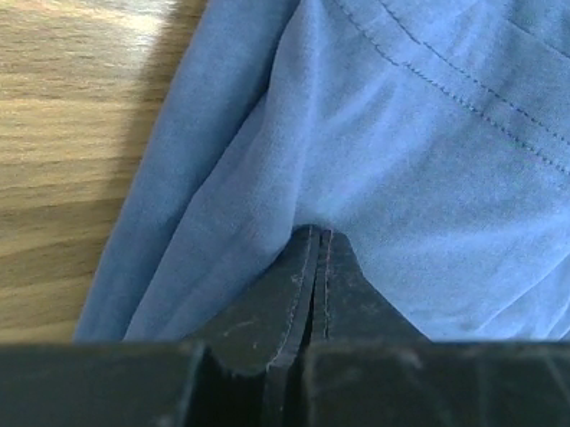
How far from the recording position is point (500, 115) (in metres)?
0.151

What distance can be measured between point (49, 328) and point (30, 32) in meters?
0.065

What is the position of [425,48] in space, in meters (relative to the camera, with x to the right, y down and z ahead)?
(0.034, -0.040, 0.132)

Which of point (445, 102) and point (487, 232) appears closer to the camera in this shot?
point (445, 102)

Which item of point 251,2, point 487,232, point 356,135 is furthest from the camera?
point 487,232

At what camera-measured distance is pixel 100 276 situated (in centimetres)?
12.9

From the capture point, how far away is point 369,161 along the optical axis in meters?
0.143

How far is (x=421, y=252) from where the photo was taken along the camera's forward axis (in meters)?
0.162

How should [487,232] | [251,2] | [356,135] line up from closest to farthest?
[251,2], [356,135], [487,232]

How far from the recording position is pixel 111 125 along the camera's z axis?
4.60 inches

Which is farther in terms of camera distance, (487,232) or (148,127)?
(487,232)

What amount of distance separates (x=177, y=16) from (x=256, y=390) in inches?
3.45

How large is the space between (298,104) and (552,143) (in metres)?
0.086

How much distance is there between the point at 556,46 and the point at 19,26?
0.437 feet

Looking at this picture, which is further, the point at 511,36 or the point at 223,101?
the point at 511,36

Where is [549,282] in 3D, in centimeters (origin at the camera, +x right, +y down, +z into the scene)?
(10.2, 2.7, 21.0)

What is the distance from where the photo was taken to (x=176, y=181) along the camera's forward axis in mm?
126

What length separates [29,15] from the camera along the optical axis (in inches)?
3.97

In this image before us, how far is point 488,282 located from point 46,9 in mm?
148

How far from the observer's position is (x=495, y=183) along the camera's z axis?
0.523 ft

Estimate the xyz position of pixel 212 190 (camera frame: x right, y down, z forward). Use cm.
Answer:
(-1.6, -0.5, 12.6)

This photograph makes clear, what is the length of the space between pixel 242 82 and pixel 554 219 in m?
0.115

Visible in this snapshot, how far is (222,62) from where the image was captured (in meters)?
0.118
